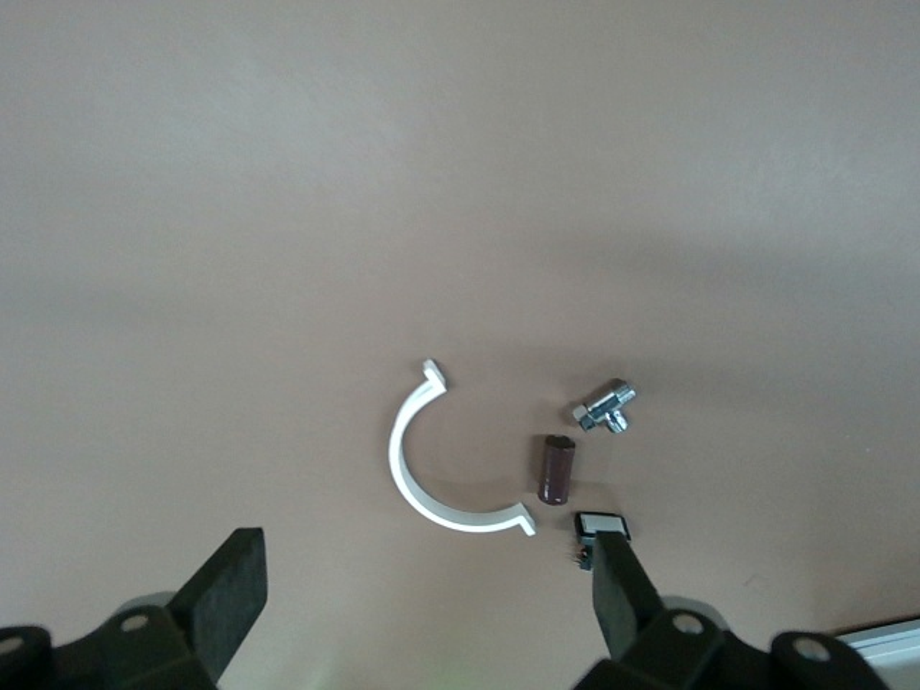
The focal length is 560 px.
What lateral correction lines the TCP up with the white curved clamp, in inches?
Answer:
right 2.3 in
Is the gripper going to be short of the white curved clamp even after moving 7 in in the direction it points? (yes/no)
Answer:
yes
